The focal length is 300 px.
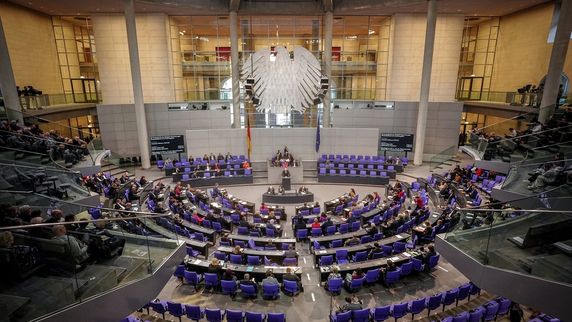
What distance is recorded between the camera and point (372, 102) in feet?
79.0

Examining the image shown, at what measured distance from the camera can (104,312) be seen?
4.93 meters

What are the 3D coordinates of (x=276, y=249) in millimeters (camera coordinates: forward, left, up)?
(10914, 327, -3186)

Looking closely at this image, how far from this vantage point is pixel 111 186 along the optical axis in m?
15.3

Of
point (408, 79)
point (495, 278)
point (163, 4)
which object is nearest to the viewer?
point (495, 278)

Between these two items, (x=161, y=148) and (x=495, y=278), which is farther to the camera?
(x=161, y=148)

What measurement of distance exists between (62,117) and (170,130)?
687 centimetres

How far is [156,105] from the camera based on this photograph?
2242cm

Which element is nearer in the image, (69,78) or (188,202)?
(188,202)

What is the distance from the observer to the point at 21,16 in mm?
19938

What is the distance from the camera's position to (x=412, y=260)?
9.68 metres

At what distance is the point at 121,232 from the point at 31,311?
1.76m

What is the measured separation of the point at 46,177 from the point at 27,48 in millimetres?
17201

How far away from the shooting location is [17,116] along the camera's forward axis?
1464 cm

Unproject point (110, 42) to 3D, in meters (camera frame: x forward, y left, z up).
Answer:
(22.31, 12.87, 8.72)

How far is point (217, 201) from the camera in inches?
634

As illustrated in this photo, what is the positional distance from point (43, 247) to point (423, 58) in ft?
80.0

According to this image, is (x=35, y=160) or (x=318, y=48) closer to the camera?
(x=35, y=160)

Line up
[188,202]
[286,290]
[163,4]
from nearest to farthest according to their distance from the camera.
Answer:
[286,290]
[188,202]
[163,4]

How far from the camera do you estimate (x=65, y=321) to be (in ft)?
14.3

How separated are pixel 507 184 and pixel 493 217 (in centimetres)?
567

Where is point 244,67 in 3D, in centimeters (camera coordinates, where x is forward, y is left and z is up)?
(1149, 158, 352)

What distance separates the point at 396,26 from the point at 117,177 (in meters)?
22.6
